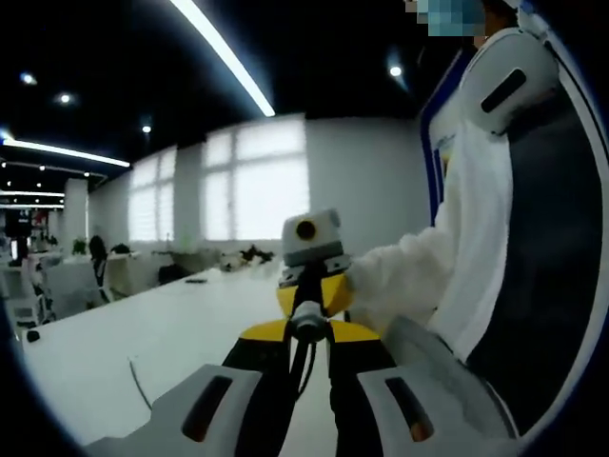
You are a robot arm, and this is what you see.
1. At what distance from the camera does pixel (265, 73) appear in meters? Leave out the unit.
1.78
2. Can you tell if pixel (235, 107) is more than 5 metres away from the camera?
Nope.
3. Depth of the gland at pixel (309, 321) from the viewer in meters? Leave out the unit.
0.10
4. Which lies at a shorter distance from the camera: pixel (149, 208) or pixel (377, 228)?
pixel (377, 228)
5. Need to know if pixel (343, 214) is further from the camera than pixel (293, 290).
Yep.
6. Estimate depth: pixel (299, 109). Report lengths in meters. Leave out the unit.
2.31
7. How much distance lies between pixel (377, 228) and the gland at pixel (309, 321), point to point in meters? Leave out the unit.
2.31
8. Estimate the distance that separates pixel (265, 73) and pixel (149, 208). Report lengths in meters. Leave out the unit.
2.79
